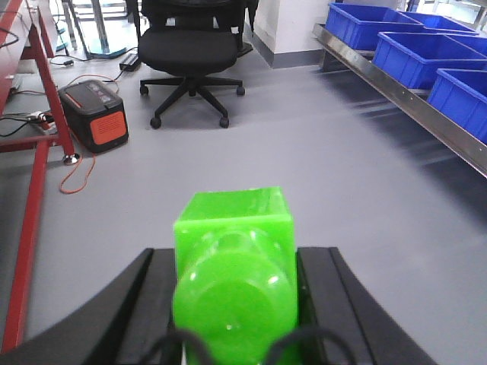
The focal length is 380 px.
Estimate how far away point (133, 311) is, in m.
0.090
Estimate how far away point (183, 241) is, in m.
0.100
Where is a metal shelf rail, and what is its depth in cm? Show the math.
Pixel: (396, 87)
Edge pixels: (397, 106), (410, 89)
Size in pixels = sqrt((410 - 397)^2 + (106 - 89)^2) = 21 px
Actual size ≈ 10.0 cm
Depth = focal length * actual size / size in pixels = 380 * 10.0 / 21 = 181.0 cm
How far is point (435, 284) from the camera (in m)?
1.379
